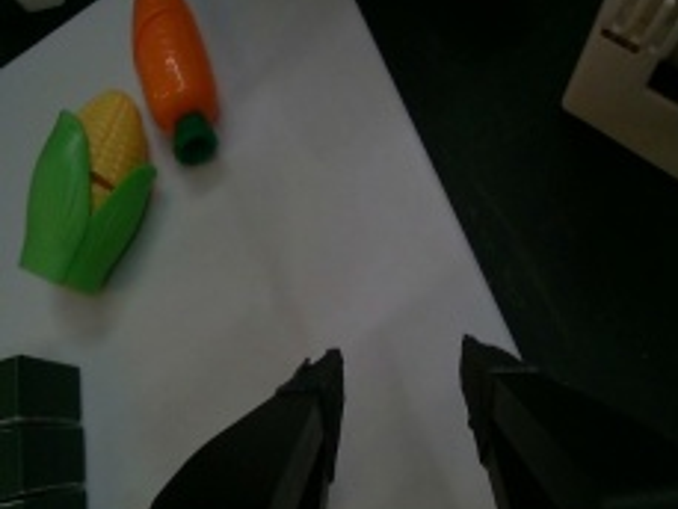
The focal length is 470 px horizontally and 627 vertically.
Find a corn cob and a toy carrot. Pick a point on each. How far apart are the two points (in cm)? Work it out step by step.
Corn cob: pixel (90, 184), depth ≈ 17.5 cm
Toy carrot: pixel (170, 51), depth ≈ 18.9 cm
Offset across the image ≈ 5.0 cm
Depth offset = 18.9 - 17.5 = 1.4 cm
Straight-line distance = √(offset across the image² + depth offset²) = √(5.0² + 1.4²) = 5.2 cm
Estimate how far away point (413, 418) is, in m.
0.181
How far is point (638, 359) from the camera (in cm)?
17.7
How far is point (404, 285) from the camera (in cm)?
19.2
